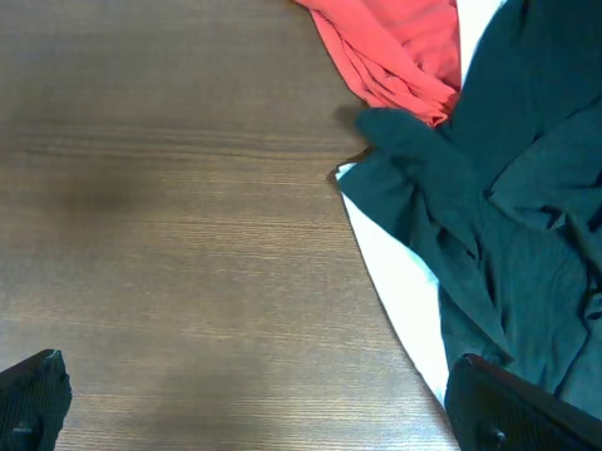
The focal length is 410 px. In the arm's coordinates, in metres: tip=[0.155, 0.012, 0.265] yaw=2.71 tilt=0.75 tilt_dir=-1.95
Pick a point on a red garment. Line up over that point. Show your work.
Red garment: at (390, 38)
Where the gripper would land: (273, 363)
Offset right in the image ≈ 0.125 m
Offset up in the image ≈ 0.323 m
Image right, in the arm's axes = (cos(yaw), sin(yaw)) = (cos(2.71), sin(2.71)) = (-0.908, 0.418)
Image up, in the arm's axes = (-sin(yaw), cos(yaw)) = (-0.418, -0.908)
Move = offset right · image right + offset up · image up = 0.125 · (-0.908, 0.418) + 0.323 · (-0.418, -0.908) = (-0.249, -0.241) m
New position = tip + move = (0.155, 0.012) + (-0.249, -0.241) = (-0.094, -0.229) m
Length of the move = √((-0.249)² + (-0.241)²) = 0.347 m
Lined up before moving (within 0.02 m)? 0.347 ≥ 0.02, so no
